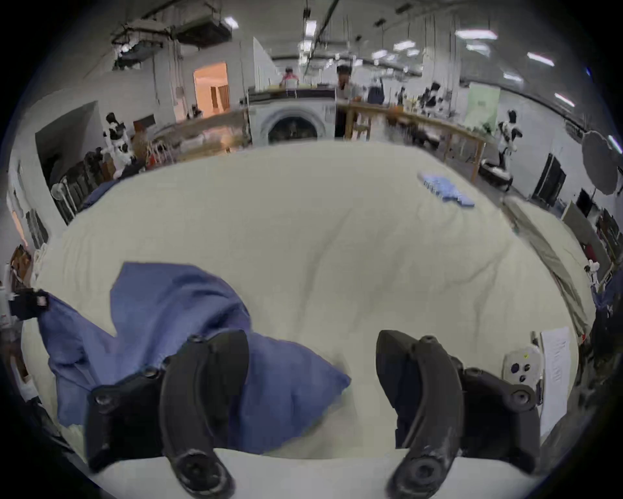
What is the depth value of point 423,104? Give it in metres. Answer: About 3.023 metres.
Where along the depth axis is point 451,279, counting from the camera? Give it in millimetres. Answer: Looks like 235 millimetres.
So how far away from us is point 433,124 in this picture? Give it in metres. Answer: About 1.043 metres from the camera.
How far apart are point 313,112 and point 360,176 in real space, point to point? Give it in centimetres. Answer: About 92.9 centimetres, straight-line.
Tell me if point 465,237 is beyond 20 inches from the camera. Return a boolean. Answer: False
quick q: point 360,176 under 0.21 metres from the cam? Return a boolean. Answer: False
